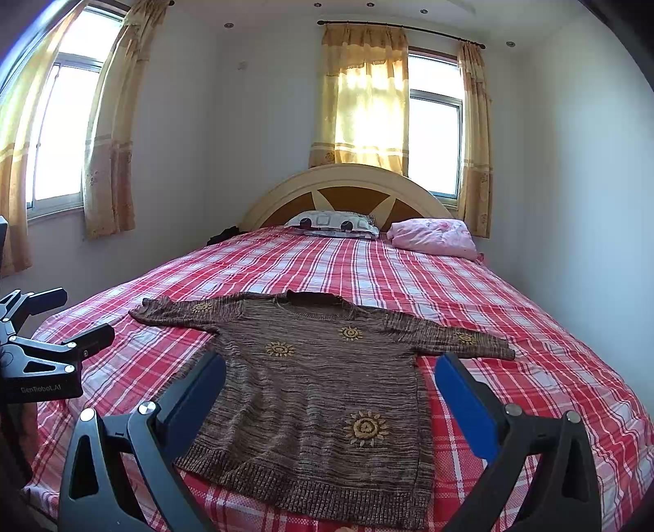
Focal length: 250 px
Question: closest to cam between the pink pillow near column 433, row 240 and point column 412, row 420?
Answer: Point column 412, row 420.

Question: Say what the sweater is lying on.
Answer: The red-and-white plaid bedding

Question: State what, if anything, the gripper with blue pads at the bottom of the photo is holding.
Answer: The gripper's jaws are open and it is not holding anything.

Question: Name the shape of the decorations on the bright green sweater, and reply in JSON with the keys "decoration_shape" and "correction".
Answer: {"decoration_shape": "round, sun-like or flower-like", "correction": "The sweater is dark brown, not bright green."}

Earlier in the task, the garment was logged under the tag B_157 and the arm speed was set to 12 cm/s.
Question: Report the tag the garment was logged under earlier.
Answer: The garment was logged under the tag B_157.

